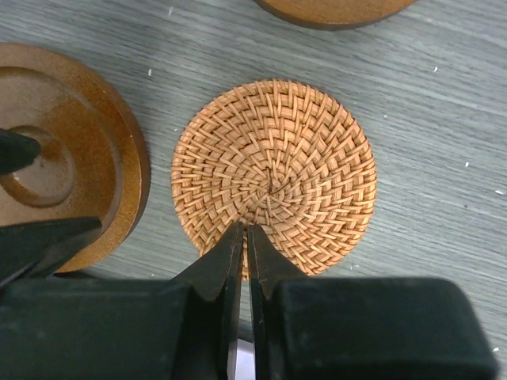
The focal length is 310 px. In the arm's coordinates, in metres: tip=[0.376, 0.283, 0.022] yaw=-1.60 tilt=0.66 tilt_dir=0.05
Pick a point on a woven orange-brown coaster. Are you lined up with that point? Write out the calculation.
Woven orange-brown coaster: at (273, 167)
Spot straight below the gripper: (246, 224)
Offset right in the image: about 0.013 m
Offset up in the image: about 0.031 m
Image right, in the arm's axes = (cos(yaw), sin(yaw)) = (cos(-1.60), sin(-1.60)) = (-0.029, -1.000)
Image up, in the arm's axes = (-sin(yaw), cos(yaw)) = (1.000, -0.029)
Move = offset right * image right + offset up * image up = 0.013 * (-0.029, -1.000) + 0.031 * (1.000, -0.029) = (0.031, -0.014) m
Goal = tip + move = (0.376, 0.283) + (0.031, -0.014) = (0.407, 0.269) m
Length of the move = sqrt(0.031^2 + (-0.014)^2) = 0.034 m
Lined up (within 0.02 m)? 0.034 >= 0.02, so no
